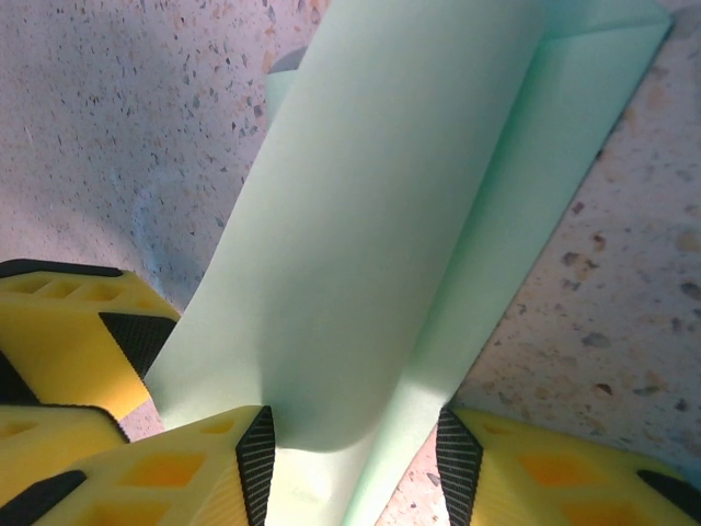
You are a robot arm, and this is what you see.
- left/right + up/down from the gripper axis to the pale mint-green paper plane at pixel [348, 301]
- left: 0.2 centimetres / up: 2.7 centimetres
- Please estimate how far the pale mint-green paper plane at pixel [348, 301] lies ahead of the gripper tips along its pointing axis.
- ~0.7 centimetres
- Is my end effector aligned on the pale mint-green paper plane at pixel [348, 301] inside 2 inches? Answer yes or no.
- yes
